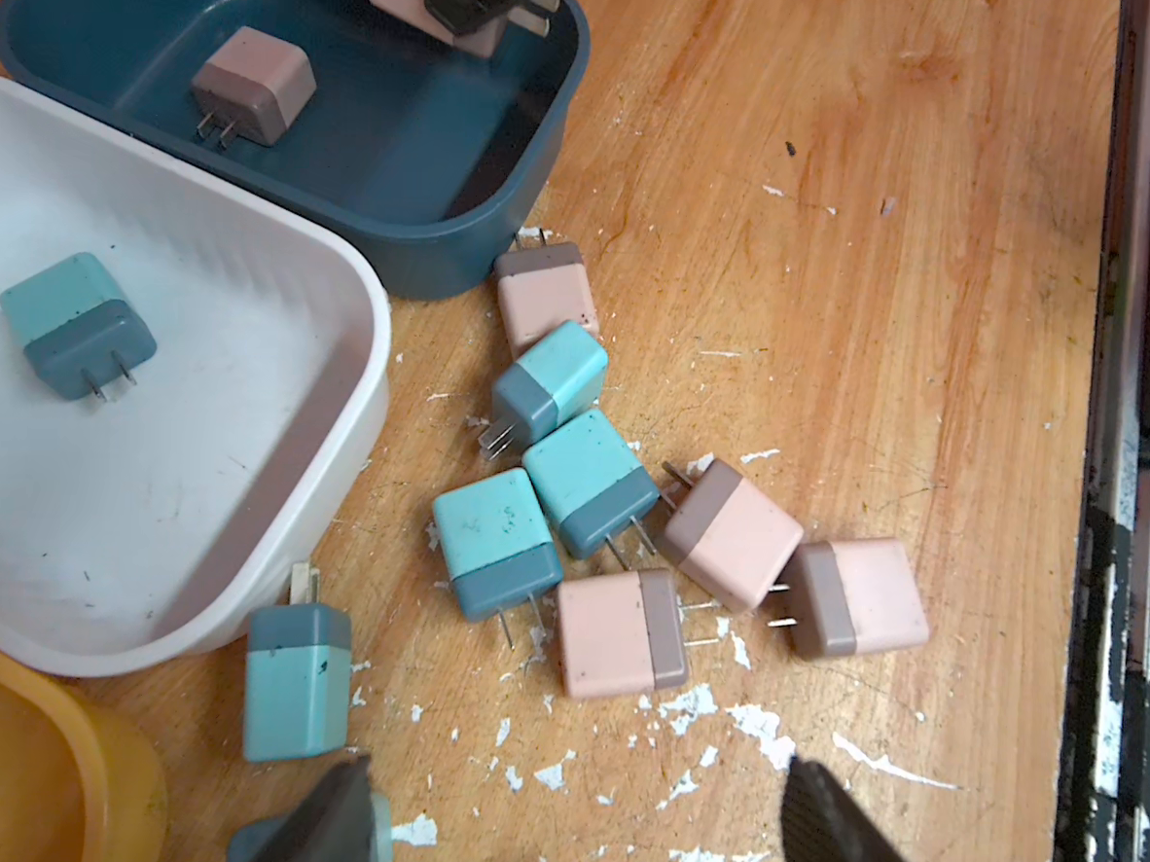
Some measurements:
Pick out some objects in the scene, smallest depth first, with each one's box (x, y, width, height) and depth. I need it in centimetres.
- teal charger plug: [243, 562, 109, 201], 21.7 cm
- teal charger plug: [433, 468, 130, 154], 25.0 cm
- teal charger plug: [522, 409, 138, 149], 26.4 cm
- teal charger plug: [480, 321, 128, 137], 26.4 cm

